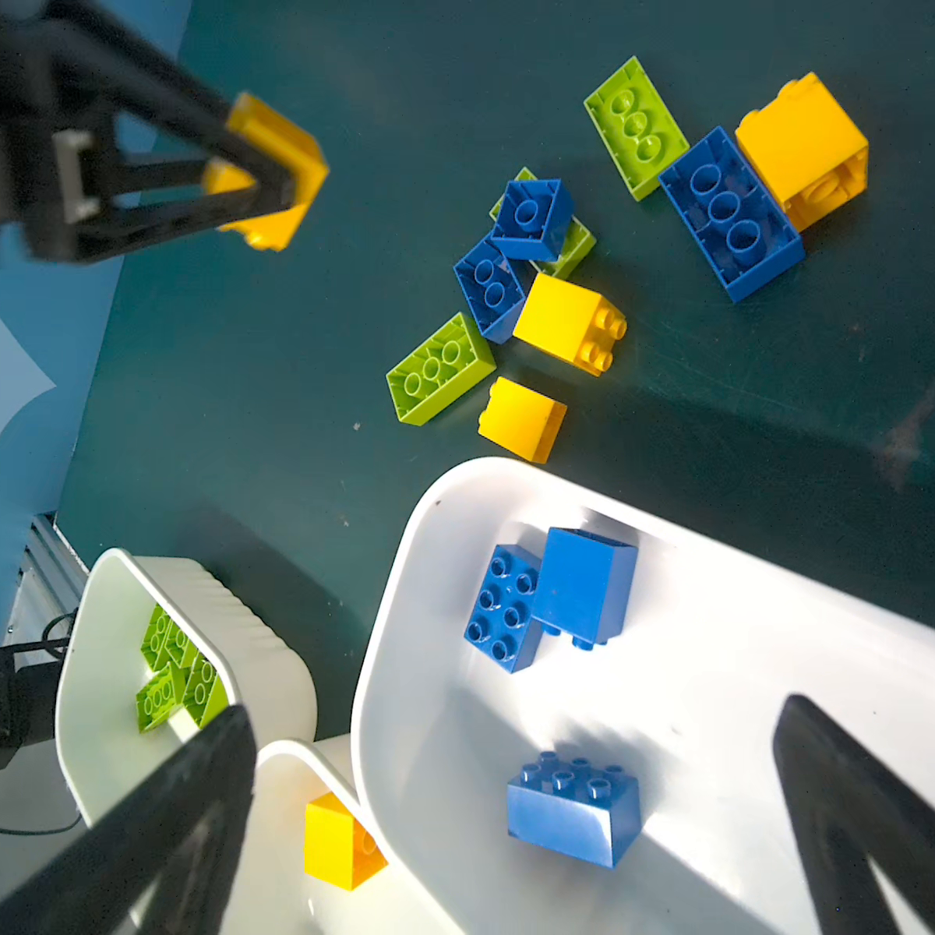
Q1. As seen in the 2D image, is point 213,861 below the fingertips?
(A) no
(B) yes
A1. B

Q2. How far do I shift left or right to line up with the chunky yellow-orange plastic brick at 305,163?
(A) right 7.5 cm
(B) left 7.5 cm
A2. B

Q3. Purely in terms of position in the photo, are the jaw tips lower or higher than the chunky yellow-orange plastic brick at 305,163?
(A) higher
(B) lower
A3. B

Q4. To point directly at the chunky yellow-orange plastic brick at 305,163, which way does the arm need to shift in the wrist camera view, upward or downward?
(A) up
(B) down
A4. A

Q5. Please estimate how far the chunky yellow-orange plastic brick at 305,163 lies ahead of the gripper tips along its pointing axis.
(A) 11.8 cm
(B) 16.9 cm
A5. B

